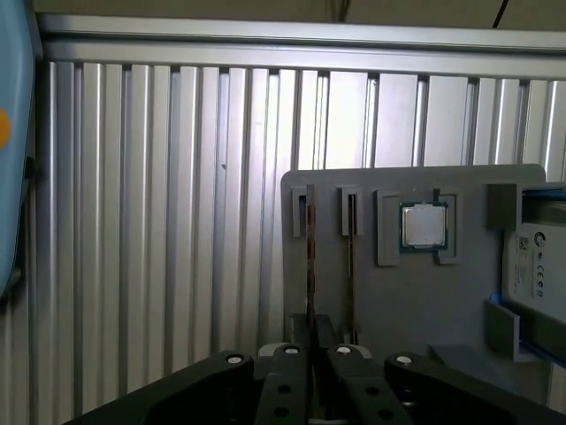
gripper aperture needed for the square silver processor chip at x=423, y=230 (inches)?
1.3
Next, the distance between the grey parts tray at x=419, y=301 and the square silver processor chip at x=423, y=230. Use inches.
2.3
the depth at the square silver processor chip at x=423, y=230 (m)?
0.261
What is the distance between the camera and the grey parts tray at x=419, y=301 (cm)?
27.6
